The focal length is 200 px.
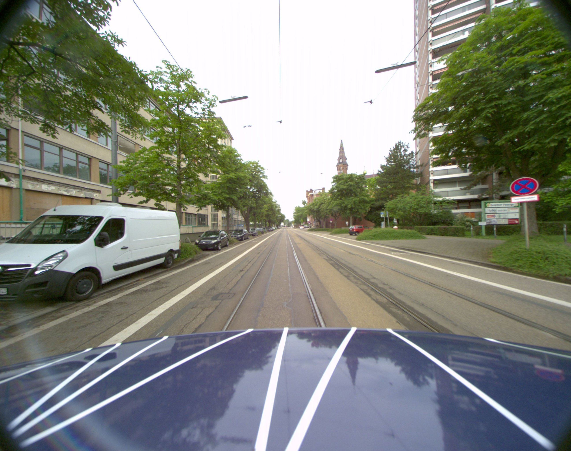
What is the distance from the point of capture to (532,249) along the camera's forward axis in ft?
22.5

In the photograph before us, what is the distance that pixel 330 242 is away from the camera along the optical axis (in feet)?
64.0

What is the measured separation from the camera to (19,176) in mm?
14265

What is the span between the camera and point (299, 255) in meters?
11.4

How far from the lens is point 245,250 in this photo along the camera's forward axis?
14.8 meters

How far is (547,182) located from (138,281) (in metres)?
17.4

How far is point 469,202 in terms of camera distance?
25.6m

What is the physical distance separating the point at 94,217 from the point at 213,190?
14.4 metres

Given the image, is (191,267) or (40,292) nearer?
(40,292)

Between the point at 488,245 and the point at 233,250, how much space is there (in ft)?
54.5

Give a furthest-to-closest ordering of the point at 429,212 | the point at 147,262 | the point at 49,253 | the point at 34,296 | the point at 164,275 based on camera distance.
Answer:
the point at 429,212 → the point at 164,275 → the point at 147,262 → the point at 49,253 → the point at 34,296

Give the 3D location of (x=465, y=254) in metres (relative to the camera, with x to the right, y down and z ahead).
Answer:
(9.05, 1.32, 10.13)

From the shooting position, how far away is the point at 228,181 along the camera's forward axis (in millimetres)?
18614

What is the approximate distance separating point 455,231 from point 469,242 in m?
4.35

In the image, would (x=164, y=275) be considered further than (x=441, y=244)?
No

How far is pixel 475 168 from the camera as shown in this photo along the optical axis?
10581mm

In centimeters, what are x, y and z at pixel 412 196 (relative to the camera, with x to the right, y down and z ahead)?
(1639, -402, 2604)

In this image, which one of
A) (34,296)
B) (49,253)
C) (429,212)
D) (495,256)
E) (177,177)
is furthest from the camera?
(429,212)

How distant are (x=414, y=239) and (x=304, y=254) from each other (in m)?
11.8

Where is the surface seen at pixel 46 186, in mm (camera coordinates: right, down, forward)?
(-19115, -3282, 15968)

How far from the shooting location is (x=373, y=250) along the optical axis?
13.0m

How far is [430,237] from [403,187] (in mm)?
14160
